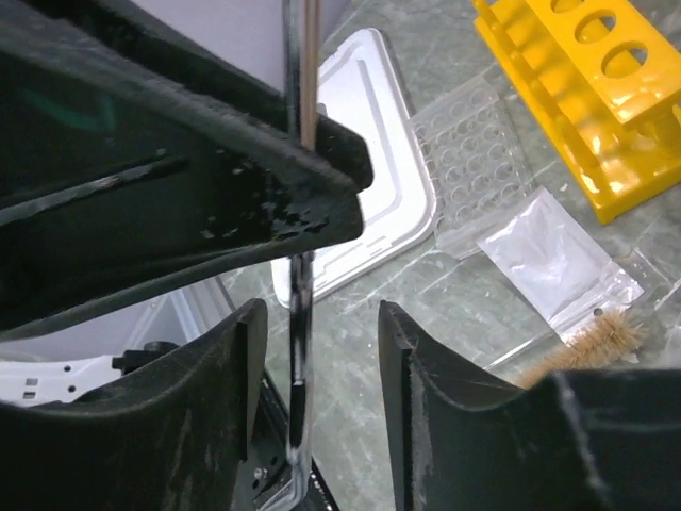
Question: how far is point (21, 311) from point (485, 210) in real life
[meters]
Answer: 0.348 m

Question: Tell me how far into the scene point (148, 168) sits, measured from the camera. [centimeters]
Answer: 8.4 cm

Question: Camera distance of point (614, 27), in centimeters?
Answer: 25.5 cm

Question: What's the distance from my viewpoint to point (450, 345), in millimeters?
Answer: 372 mm

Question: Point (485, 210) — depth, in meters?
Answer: 0.383 m

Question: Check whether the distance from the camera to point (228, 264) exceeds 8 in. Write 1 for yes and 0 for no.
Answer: 0

